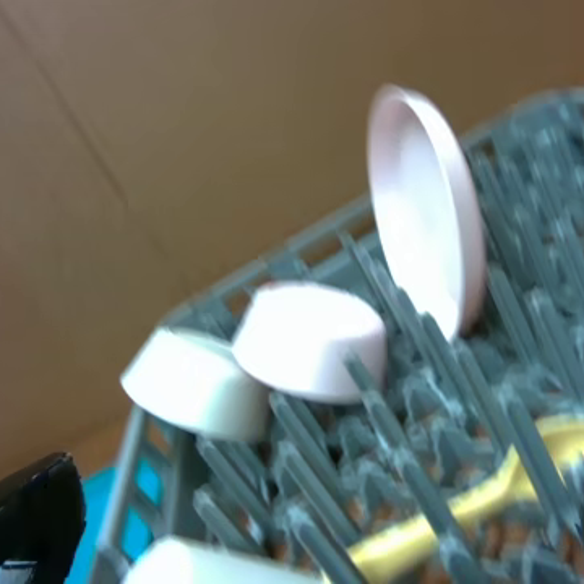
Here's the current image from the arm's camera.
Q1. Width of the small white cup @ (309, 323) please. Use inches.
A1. 4.3

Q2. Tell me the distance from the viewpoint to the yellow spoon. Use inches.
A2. 10.0

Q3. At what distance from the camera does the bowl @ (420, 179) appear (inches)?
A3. 16.4

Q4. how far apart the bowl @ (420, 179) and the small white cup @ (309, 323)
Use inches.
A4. 5.9

